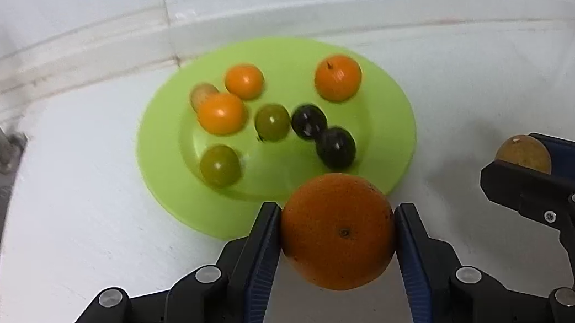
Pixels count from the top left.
<question>Hey, can you tell me whether the large orange near (336, 222) is closer to the camera or farther from it than the green plate near (379, 118)?</question>
<answer>closer</answer>
<question>With the gripper camera view in mind, would the large orange near (336, 222) be narrower than 9 cm? Yes or no?</question>
<answer>yes</answer>
<question>To place the green plate near (379, 118) at the horizontal centre of the image, should we move it left or right?</question>
<answer>left</answer>
<question>Image question: is the green plate near (379, 118) up or down from the large orange near (336, 222)?</question>
<answer>up</answer>
